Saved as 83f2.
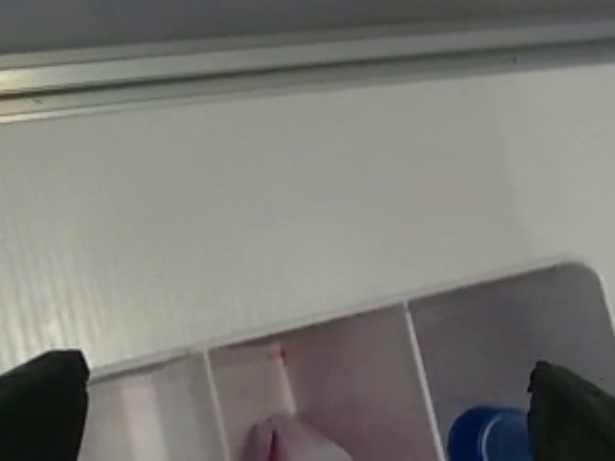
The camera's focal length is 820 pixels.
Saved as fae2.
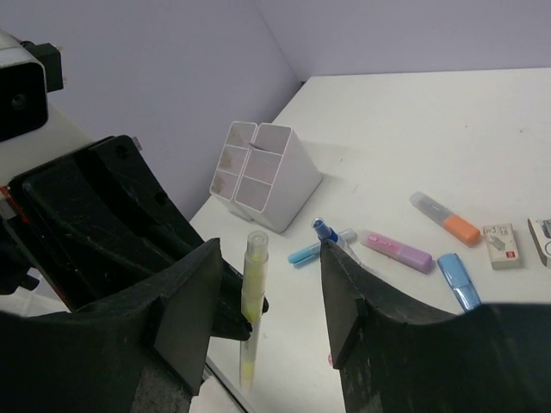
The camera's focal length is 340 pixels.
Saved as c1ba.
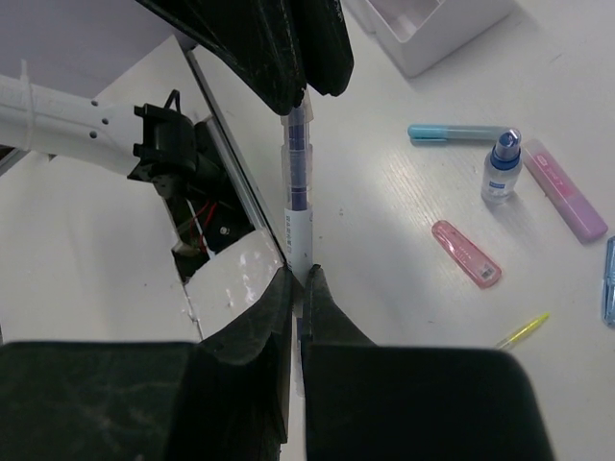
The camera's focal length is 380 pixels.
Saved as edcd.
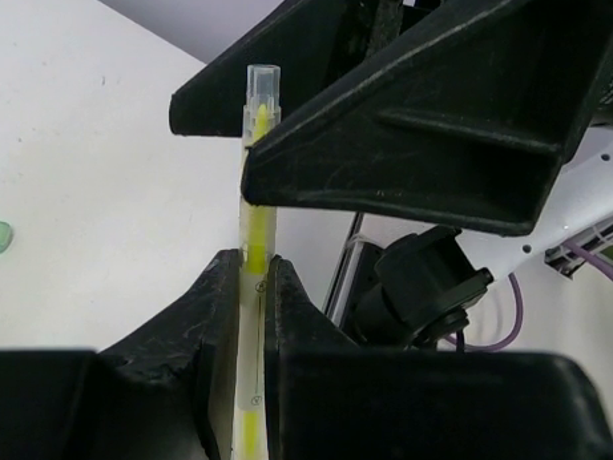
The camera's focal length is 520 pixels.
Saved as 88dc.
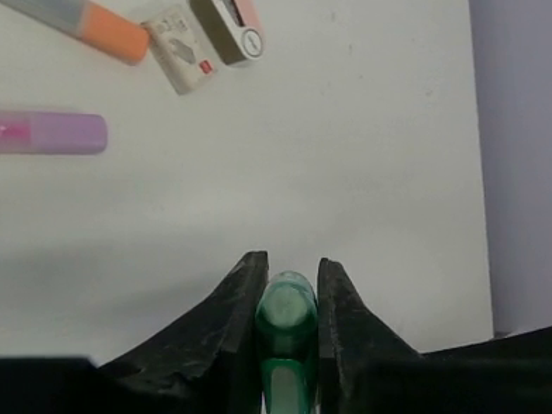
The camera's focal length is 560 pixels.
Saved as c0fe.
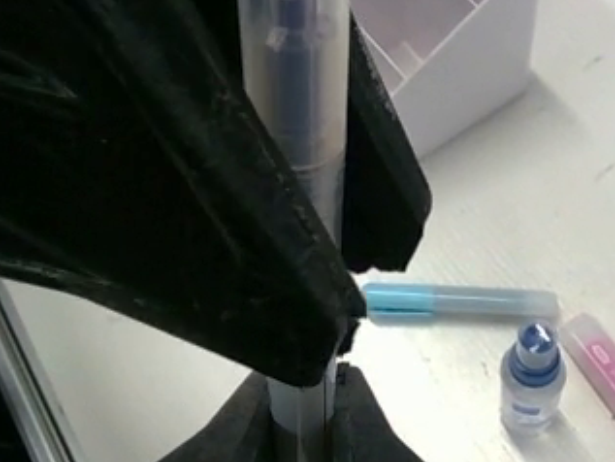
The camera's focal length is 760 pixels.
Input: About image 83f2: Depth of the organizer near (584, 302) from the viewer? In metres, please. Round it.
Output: 0.21m.
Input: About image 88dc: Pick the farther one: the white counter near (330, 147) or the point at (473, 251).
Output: The point at (473, 251).
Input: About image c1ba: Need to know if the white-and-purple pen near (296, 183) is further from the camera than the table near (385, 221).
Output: No.
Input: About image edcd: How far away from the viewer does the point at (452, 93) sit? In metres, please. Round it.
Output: 0.13m.
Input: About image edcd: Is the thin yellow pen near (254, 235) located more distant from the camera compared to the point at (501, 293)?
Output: No.
